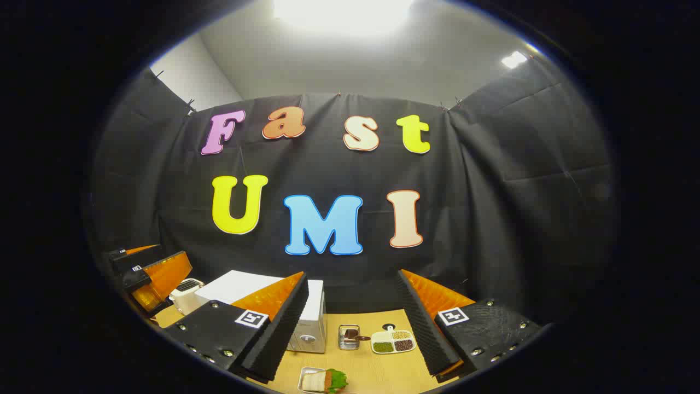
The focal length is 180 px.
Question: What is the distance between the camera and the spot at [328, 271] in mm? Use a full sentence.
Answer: The distance from the camera to the spot at [328, 271] is 724 millimetres.

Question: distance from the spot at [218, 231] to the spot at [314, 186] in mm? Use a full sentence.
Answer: The Euclidean distance from the spot at [218, 231] to the spot at [314, 186] measures 541 millimetres.

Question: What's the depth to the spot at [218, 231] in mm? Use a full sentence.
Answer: From the lens, the spot at [218, 231] is about 645 millimetres away.

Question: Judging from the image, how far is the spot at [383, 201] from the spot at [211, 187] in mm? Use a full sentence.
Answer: The segment joining the spot at [383, 201] and the spot at [211, 187] has a length of 855 millimetres.

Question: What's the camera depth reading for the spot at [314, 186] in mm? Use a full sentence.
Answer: Relative to the camera, the spot at [314, 186] sits at a depth of 759 millimetres.

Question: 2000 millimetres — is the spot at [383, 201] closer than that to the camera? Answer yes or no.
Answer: yes

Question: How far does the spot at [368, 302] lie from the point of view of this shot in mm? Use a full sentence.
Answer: Measured from the camera, the spot at [368, 302] is 720 millimetres away.

